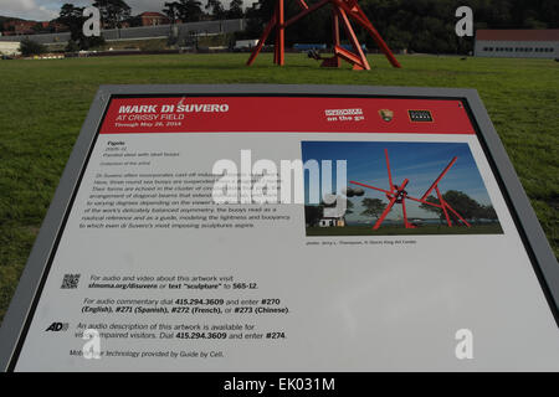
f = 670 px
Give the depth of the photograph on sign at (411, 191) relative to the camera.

Somewhere near 128 centimetres.

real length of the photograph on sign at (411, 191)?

Around 35 centimetres long.

